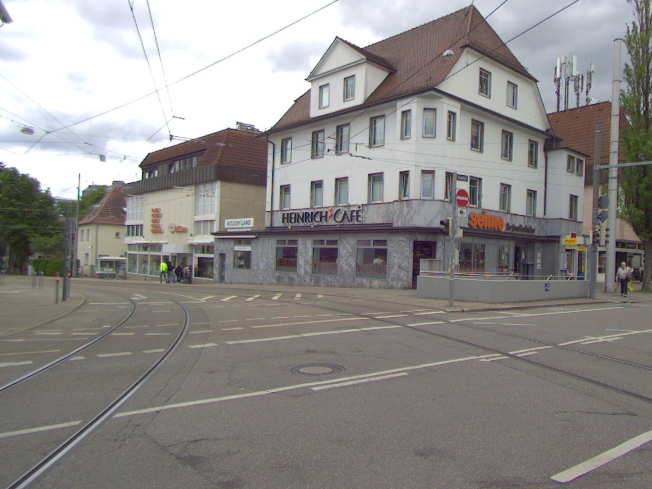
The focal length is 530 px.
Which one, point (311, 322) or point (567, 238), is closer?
point (311, 322)

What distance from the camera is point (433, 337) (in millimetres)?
9308

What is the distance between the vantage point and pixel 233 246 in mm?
39530

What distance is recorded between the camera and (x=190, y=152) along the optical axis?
5272 cm

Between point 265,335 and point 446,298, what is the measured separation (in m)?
9.07

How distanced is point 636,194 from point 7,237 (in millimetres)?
84135

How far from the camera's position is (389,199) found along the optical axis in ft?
89.7

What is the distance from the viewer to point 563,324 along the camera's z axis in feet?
36.6

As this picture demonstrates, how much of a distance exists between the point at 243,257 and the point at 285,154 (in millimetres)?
10788

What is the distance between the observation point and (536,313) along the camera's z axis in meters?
13.5

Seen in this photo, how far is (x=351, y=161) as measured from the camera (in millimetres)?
29857

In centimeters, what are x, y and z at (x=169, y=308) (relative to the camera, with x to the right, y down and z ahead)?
(-418, 167, 1442)

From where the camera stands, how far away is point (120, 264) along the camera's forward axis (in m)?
63.7

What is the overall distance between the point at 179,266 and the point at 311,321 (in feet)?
121

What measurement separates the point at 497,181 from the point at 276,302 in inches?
725

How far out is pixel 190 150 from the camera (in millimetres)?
48631

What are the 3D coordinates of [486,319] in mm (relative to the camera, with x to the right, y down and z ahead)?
(3756, 1682, 12021)

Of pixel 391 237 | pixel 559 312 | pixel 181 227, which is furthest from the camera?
pixel 181 227

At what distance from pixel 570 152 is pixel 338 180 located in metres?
15.4

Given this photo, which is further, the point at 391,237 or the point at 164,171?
the point at 164,171

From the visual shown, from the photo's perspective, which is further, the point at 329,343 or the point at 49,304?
the point at 49,304

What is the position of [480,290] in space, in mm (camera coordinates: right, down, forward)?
(5601, 1591, 18655)

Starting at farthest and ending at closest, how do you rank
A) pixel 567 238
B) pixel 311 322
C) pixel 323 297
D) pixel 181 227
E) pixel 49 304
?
pixel 181 227 > pixel 567 238 > pixel 323 297 > pixel 49 304 > pixel 311 322
